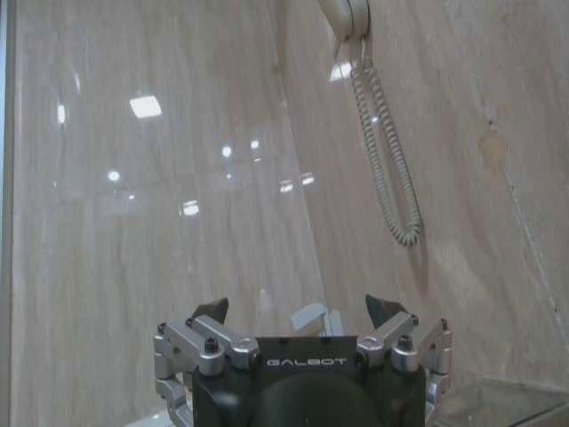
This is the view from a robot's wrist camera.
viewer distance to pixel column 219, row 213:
98.4 centimetres
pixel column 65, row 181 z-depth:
94.5 centimetres
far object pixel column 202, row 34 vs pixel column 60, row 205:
pixel column 202, row 34
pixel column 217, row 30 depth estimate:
113.2 centimetres
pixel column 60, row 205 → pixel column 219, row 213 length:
50.6 centimetres
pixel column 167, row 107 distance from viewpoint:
103.5 centimetres
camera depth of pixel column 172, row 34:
108.5 centimetres
